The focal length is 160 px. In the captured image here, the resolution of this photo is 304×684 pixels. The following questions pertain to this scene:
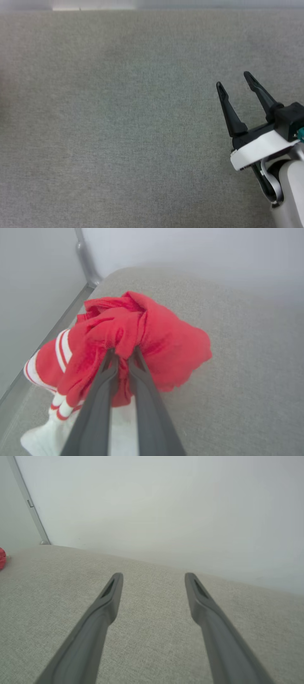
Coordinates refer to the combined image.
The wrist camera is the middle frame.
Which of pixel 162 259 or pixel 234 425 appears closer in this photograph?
pixel 234 425

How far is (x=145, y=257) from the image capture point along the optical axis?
532mm

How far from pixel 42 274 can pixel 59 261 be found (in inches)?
3.13

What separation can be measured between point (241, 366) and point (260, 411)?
0.205 feet

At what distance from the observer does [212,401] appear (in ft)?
0.72

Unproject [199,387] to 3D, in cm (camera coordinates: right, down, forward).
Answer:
(6.5, 6.4, 22.7)

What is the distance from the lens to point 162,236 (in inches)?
17.91

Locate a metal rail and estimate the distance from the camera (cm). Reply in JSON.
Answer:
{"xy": [87, 260], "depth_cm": 57.5}

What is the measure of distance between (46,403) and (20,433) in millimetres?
51

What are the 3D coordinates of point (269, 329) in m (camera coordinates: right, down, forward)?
(0.205, -0.023, 0.294)

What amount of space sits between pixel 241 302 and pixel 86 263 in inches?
22.09

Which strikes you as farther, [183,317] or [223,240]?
[223,240]

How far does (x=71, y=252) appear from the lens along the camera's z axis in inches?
19.09

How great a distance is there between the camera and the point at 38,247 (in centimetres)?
36.6

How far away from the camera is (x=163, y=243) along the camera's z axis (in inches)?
18.63

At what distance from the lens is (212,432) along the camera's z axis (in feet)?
0.66

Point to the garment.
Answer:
(150,335)

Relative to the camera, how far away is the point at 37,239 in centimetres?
35.4

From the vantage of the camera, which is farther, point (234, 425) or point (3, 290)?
point (3, 290)
